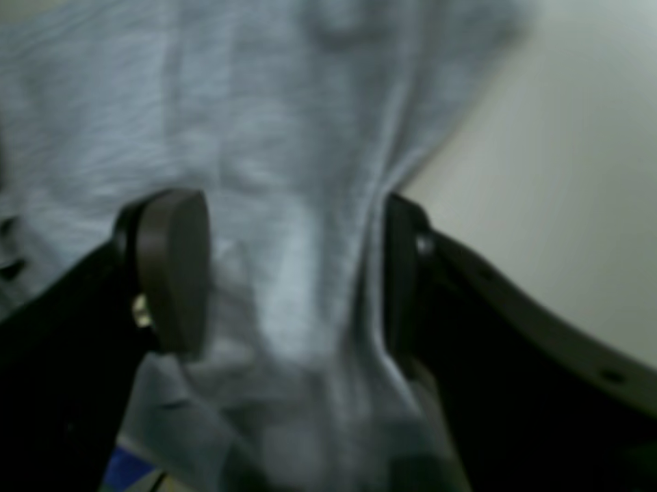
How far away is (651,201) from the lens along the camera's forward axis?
0.080 meters

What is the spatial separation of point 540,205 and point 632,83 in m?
0.027

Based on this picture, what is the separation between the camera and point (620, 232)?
0.083 meters

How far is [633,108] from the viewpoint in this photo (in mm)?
79

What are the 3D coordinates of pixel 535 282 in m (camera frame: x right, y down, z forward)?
(0.047, 0.008, 0.091)

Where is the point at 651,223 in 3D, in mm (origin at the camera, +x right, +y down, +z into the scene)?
(63, -4, 81)

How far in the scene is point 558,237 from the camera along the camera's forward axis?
0.289 ft

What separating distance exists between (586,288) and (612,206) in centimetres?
1.8

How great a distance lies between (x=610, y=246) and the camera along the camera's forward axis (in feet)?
0.276

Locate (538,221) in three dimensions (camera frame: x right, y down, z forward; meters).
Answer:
(0.046, -0.006, 0.089)

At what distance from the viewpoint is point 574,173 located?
0.085 meters

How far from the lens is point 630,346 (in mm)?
85

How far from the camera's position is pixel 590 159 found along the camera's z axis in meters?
0.083

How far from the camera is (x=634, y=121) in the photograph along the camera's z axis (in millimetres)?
79
